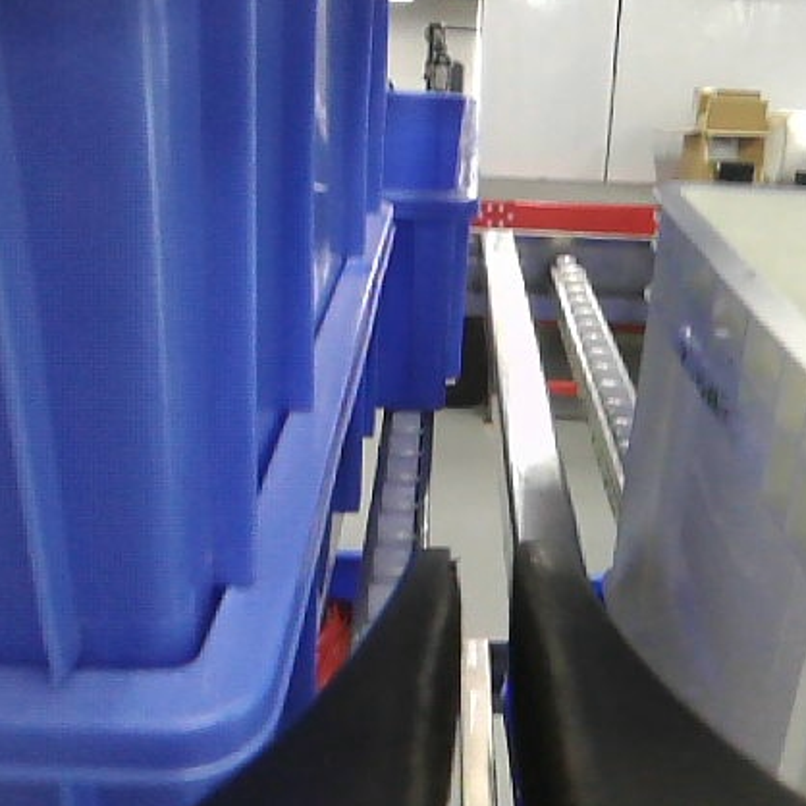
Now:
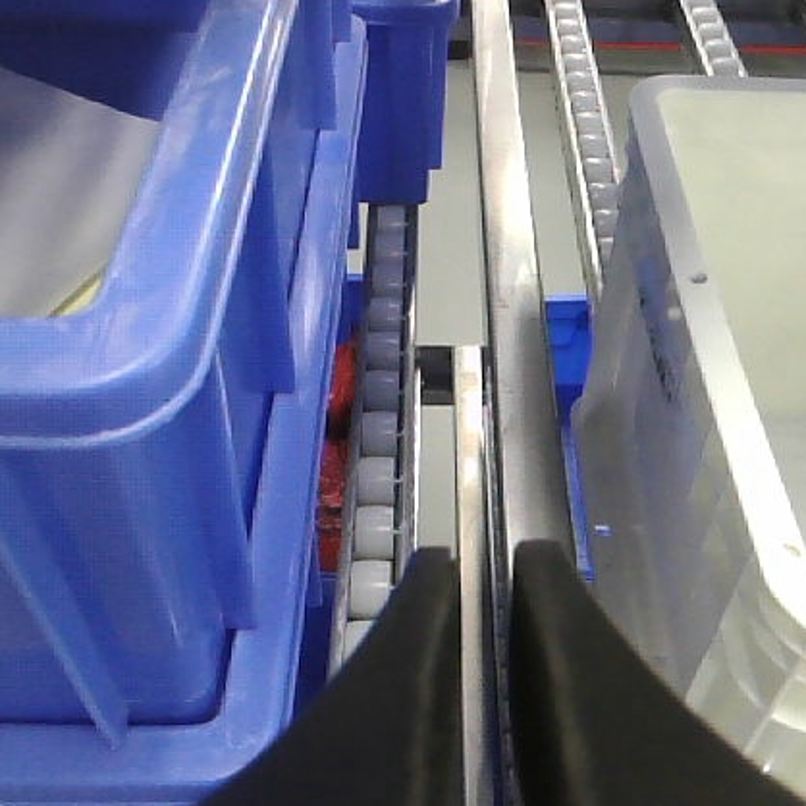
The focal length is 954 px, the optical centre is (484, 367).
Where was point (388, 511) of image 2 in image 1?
hidden
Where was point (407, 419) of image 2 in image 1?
hidden
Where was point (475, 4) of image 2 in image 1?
[489, 265]
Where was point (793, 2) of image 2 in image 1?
hidden
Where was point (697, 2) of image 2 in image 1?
hidden
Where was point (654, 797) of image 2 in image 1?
on the gripper
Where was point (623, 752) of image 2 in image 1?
on the gripper
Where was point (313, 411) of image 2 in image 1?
[330, 431]
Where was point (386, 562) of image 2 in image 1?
hidden
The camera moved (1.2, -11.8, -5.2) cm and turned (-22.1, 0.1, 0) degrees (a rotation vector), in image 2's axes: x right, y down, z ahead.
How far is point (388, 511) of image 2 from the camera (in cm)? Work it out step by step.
Same point in image 1: hidden, so can't triangulate
Depth: about 55.6 cm
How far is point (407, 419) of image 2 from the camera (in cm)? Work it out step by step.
Same point in image 1: hidden, so can't triangulate
Depth: about 60.6 cm
